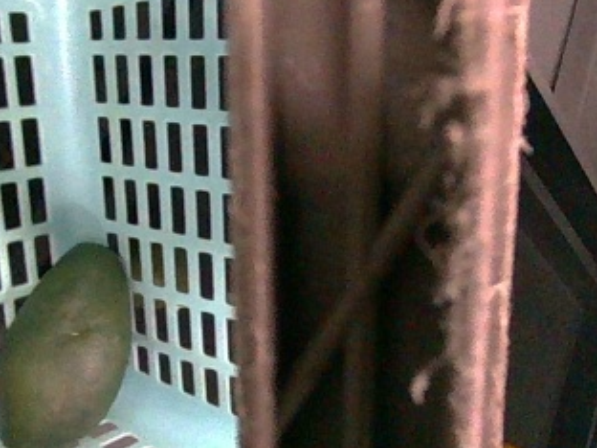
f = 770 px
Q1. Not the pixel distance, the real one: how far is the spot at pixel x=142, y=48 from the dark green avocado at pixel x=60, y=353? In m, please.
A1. Around 0.13 m

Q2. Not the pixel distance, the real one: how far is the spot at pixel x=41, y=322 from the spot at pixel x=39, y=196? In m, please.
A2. Around 0.06 m

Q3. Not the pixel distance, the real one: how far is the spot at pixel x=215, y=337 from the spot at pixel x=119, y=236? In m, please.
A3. Around 0.07 m

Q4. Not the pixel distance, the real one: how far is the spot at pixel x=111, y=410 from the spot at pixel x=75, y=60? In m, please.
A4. Around 0.16 m

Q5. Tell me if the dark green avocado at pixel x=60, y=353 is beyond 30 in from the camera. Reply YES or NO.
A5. NO

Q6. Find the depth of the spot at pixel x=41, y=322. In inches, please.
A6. Around 13 in

